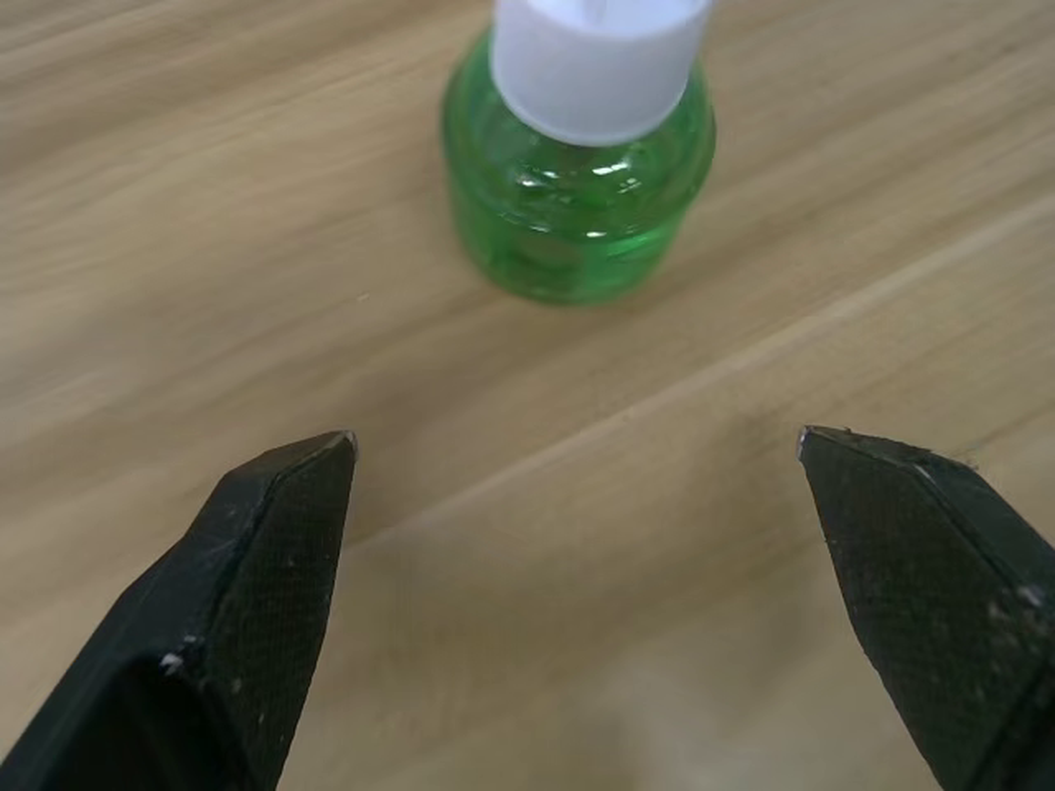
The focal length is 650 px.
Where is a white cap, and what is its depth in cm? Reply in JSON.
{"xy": [590, 73], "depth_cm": 7.9}
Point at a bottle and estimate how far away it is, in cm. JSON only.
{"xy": [581, 119], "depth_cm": 8.6}
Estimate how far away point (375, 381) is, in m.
0.117
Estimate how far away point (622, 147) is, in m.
0.093
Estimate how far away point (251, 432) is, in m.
0.114
